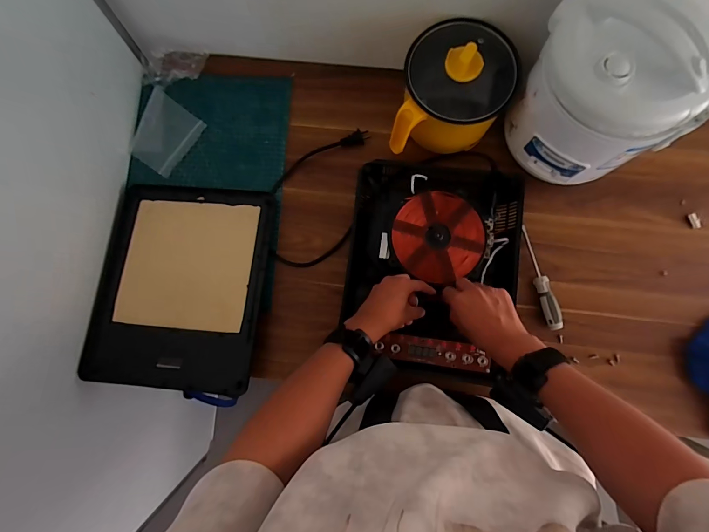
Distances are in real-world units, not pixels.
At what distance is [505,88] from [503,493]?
0.556 meters

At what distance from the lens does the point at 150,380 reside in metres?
0.586

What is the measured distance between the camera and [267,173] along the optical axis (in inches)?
25.46

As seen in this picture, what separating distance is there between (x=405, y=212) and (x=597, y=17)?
1.148 ft

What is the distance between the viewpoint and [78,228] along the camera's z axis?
547 millimetres

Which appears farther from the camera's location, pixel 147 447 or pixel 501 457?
pixel 147 447

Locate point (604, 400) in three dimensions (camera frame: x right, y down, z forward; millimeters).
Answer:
(245, 132, 338)

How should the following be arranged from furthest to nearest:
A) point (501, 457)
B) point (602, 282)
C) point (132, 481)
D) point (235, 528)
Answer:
point (132, 481)
point (602, 282)
point (501, 457)
point (235, 528)

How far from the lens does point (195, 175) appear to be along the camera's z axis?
653 mm

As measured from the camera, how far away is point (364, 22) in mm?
683

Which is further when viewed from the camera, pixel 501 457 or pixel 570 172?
pixel 570 172

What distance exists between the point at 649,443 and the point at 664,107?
393 millimetres

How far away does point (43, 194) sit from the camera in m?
0.465

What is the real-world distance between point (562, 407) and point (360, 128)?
0.554 m

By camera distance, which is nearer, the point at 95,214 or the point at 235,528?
the point at 235,528

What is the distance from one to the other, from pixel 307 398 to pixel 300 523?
12.8cm

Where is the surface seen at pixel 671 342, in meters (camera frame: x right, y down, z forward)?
(0.540, 0.130, 0.586)

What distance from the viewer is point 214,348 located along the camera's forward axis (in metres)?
0.566

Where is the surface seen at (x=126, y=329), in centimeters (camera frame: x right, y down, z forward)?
(-39.1, 10.9, 58.8)

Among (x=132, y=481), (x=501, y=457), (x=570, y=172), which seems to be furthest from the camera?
(x=132, y=481)

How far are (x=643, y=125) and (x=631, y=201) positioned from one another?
229 mm

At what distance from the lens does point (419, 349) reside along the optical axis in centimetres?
54.1

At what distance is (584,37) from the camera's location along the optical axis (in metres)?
0.436
